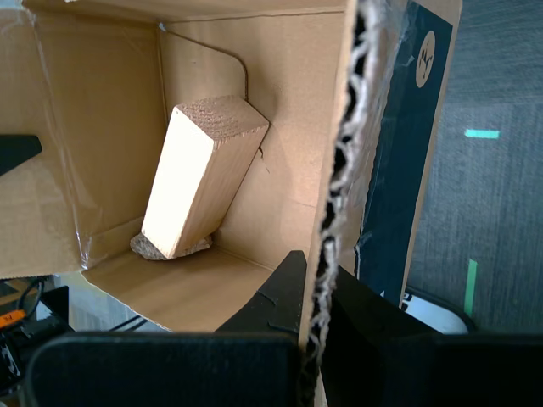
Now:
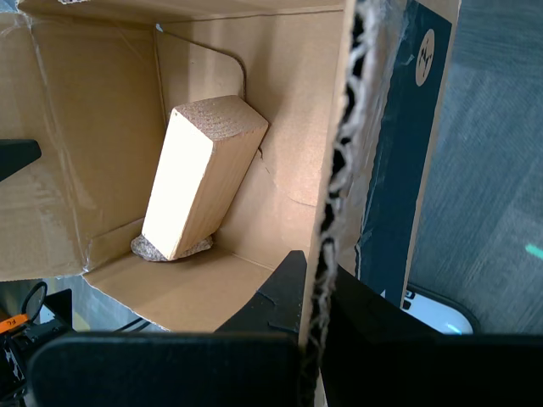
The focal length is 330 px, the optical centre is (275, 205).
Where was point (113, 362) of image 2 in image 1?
on the gripper
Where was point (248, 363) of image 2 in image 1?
on the gripper
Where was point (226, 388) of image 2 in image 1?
on the gripper
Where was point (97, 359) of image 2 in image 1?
on the gripper
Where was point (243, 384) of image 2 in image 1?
on the gripper
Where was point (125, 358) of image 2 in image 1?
on the gripper
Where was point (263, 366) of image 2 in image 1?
on the gripper
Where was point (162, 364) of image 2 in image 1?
on the gripper
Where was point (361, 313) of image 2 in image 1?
on the gripper
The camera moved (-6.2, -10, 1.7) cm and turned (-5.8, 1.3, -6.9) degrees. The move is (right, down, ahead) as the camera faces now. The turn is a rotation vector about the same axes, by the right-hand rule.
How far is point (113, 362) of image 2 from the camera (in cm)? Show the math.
Match in image 1: it moves with the camera, so can't triangulate
Estimated depth: about 3.4 cm
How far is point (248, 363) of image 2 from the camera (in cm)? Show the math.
Match in image 1: it moves with the camera, so can't triangulate
Estimated depth: about 3.5 cm
